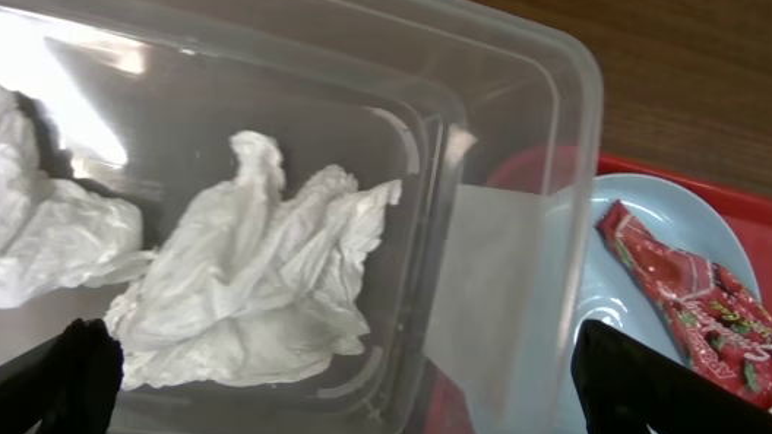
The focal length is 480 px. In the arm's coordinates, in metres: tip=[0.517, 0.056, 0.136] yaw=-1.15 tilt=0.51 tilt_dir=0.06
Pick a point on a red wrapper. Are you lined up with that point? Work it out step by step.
Red wrapper: at (734, 345)
Spot straight below the gripper: (295, 262)
Gap right in the image ≈ 0.250 m
Gap up in the image ≈ -0.056 m
Image right, in the arm's axes = (cos(yaw), sin(yaw)) = (cos(-1.15), sin(-1.15)) = (0.408, -0.913)
Image up, in the arm's axes = (-sin(yaw), cos(yaw)) = (0.913, 0.408)
Move = gap right * image right + gap up * image up = 0.250 * (0.408, -0.913) + (-0.056) * (0.913, 0.408) = (0.051, -0.251) m
New position = tip + move = (0.517, 0.056) + (0.051, -0.251) = (0.568, -0.195) m
Length of the move = sqrt(0.051^2 + (-0.251)^2) = 0.256 m
Lined up (within 0.02 m)? 0.256 >= 0.02, so no
